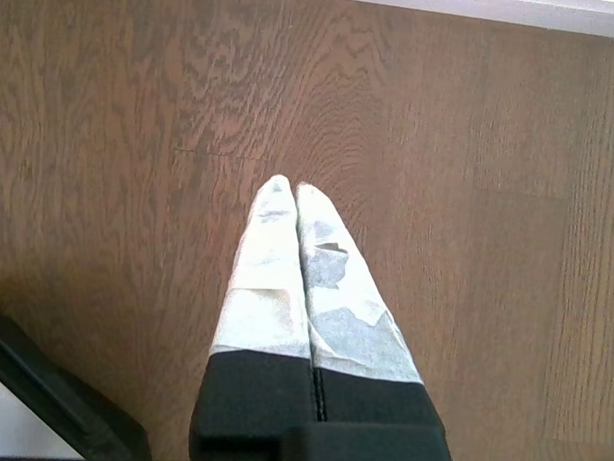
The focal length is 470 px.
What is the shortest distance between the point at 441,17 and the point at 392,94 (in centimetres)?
11.7

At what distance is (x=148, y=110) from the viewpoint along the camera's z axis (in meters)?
0.58

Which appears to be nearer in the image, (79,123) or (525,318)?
(79,123)

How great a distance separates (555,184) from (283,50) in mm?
402

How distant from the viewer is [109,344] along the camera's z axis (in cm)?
58.5

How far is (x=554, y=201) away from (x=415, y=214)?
0.623 feet

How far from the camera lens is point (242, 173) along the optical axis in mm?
600

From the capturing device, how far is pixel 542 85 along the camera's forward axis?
65.4cm

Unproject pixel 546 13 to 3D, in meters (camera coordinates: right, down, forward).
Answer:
(0.295, -0.270, 0.618)

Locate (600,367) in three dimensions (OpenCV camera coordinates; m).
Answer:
(0.398, 0.187, 0.698)

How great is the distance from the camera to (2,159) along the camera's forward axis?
1.817 ft

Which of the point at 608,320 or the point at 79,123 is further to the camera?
the point at 608,320

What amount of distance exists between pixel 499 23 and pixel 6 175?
66.7cm

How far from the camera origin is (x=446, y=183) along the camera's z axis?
2.107 feet

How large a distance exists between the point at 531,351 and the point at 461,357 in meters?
0.10

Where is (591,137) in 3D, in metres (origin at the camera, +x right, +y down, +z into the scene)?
(0.374, -0.124, 0.671)

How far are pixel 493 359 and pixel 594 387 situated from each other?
0.15 meters

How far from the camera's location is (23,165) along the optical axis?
1.831 ft

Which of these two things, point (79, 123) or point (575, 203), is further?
point (575, 203)

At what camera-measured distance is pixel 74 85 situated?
1.848 feet

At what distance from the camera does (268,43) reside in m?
0.60
